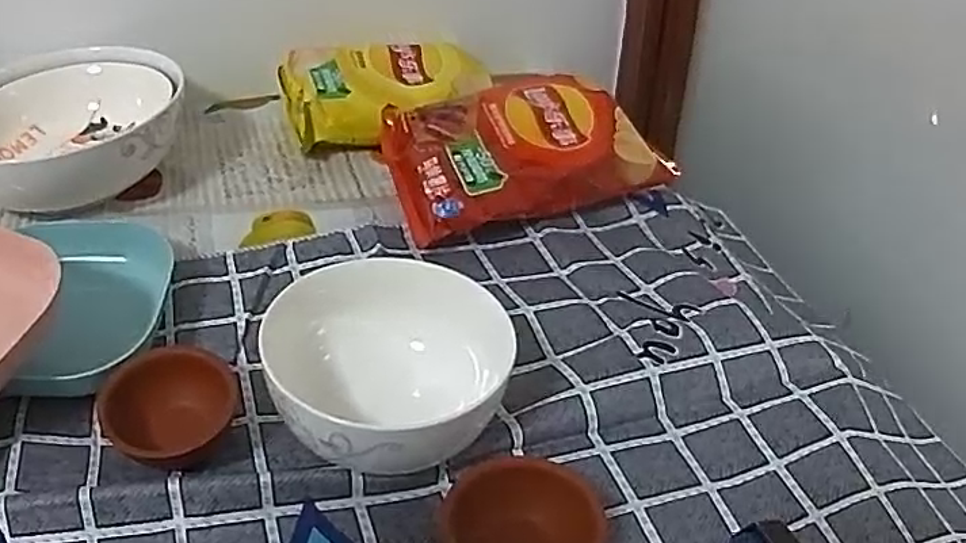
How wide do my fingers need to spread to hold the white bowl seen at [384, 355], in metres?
0.119 m.
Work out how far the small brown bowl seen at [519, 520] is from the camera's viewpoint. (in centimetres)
36.4 cm.
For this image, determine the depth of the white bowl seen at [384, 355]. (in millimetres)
440 mm.
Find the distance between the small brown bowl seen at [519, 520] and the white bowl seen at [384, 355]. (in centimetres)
11.9 cm.
